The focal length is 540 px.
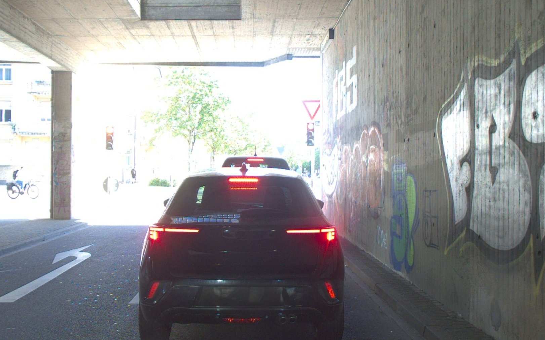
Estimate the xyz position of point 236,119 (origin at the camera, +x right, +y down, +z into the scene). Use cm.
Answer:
(-516, -698, 7804)

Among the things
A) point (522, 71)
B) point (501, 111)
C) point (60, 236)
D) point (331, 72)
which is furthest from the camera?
point (331, 72)

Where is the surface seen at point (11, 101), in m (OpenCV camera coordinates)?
(-22.52, -5.68, 46.84)

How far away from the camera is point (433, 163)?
6.55 metres

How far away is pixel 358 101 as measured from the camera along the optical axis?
10851mm

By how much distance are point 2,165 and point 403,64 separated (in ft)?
153

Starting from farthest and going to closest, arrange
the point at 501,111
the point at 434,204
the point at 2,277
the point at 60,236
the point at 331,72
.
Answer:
1. the point at 331,72
2. the point at 60,236
3. the point at 2,277
4. the point at 434,204
5. the point at 501,111

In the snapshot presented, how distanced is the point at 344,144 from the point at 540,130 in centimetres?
819

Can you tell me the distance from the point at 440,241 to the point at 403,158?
5.59 feet

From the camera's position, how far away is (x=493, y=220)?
4.95 m

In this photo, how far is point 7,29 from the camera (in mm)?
11070

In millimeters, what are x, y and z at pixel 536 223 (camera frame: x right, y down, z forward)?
(2048, 394, 4229)

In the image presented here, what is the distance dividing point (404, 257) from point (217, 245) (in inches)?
164

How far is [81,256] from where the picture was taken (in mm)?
9475

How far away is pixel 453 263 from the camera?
5866mm

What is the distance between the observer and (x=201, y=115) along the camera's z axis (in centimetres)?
5708

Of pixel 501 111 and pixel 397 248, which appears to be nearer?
pixel 501 111

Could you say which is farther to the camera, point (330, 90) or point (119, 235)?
point (330, 90)

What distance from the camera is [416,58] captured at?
711cm

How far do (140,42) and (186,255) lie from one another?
1146cm

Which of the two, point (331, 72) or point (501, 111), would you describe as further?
point (331, 72)

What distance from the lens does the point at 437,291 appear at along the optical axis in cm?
634

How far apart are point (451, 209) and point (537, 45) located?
7.21 feet
